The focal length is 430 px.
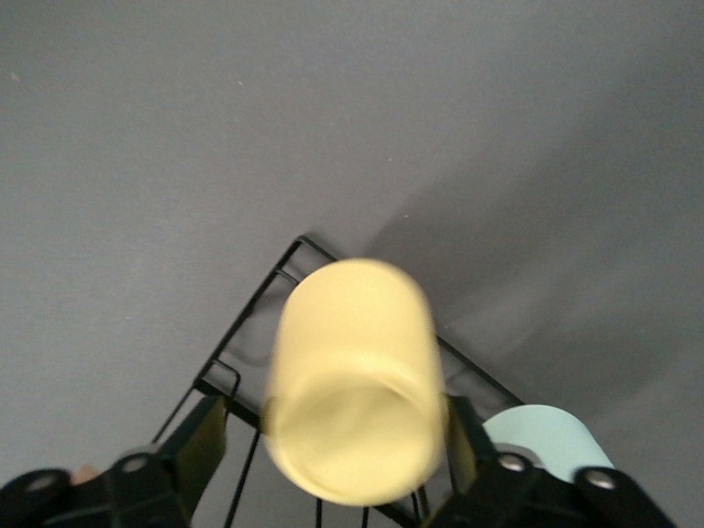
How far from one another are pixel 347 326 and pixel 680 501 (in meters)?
0.345

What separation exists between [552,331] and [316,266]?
0.555 ft

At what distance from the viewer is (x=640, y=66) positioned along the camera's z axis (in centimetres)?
25.5

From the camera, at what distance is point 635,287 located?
0.287m

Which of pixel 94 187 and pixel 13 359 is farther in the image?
pixel 13 359

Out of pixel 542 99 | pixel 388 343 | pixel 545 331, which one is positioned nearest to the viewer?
pixel 388 343

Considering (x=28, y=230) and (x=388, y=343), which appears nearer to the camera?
(x=388, y=343)

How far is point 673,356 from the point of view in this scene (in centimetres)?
29.9

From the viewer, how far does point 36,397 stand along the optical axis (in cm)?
30.3

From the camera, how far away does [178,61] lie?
253 millimetres

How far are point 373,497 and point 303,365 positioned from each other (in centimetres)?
5.1

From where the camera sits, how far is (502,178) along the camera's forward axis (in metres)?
0.270

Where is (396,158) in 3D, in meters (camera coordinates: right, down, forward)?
(0.026, -0.067, 0.267)

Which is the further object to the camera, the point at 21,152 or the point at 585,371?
the point at 585,371

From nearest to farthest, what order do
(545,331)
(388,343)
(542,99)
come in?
(388,343), (542,99), (545,331)

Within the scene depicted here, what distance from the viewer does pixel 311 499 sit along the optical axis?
323mm

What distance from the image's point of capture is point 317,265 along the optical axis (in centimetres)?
28.2

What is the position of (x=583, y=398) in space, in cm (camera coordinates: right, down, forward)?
(16.6, 9.6, 30.6)

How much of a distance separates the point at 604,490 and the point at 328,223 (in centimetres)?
21.1

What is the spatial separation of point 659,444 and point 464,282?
0.654 feet

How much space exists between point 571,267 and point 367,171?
0.151 m

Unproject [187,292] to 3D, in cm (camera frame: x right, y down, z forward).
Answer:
(-11.3, 1.8, 28.6)

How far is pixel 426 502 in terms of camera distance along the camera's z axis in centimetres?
32.2
